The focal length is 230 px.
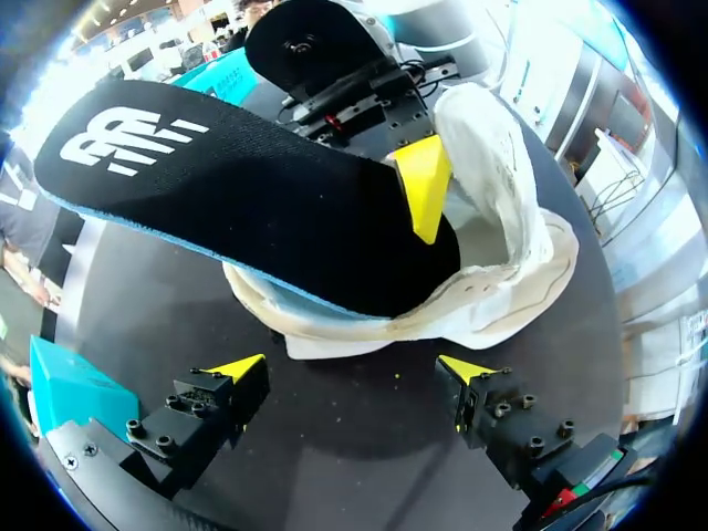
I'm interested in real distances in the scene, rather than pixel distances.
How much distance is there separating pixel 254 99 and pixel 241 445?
0.64 meters

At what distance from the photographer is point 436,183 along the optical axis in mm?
86

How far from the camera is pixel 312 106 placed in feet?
0.38

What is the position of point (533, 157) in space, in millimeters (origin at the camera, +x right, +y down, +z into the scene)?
(301, -188, 266)

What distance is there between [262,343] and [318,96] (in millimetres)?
198

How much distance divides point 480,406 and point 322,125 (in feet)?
0.52

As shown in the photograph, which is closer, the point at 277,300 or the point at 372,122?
the point at 277,300

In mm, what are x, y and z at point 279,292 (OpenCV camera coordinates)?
(-33, 10, 103)

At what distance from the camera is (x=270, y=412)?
0.17 m

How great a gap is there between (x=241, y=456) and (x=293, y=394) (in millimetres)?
90

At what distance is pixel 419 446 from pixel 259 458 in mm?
140

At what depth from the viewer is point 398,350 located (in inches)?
7.12

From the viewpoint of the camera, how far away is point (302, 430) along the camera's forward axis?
0.519ft

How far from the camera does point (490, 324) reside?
143 millimetres

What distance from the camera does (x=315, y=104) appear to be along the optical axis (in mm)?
115

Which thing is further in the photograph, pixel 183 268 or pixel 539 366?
pixel 183 268

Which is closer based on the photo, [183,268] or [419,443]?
[419,443]

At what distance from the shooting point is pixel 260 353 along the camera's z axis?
188 millimetres

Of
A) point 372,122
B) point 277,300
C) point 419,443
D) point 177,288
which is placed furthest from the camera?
point 177,288

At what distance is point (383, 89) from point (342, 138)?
0.04 m

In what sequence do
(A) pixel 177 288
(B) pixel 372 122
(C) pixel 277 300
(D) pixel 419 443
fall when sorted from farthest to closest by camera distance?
(A) pixel 177 288 > (D) pixel 419 443 > (B) pixel 372 122 > (C) pixel 277 300

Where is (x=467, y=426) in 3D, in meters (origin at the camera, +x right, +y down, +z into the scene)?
(0.043, 0.058, 0.065)

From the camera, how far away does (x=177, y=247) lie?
9.74 inches
